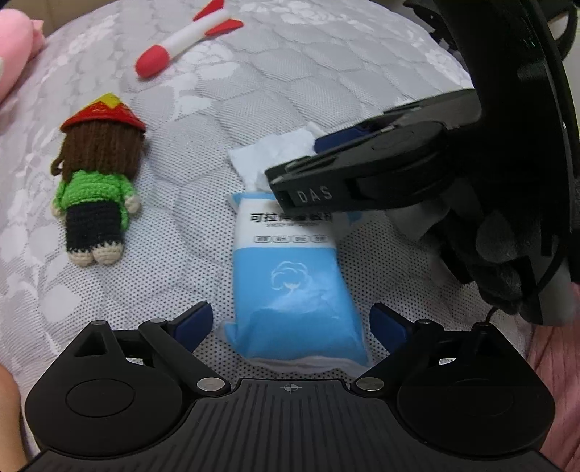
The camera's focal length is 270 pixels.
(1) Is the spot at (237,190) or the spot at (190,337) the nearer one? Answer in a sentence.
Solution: Between the spot at (237,190) and the spot at (190,337), the one closer to the camera is the spot at (190,337).
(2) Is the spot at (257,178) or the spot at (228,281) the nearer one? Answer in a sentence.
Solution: Between the spot at (257,178) and the spot at (228,281), the one closer to the camera is the spot at (228,281).
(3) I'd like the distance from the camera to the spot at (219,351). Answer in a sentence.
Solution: Along the camera's viewing axis, the spot at (219,351) is 15.7 centimetres out.
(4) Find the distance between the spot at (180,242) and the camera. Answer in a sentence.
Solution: In this image, the depth of the spot at (180,242) is roughly 17.8 centimetres.
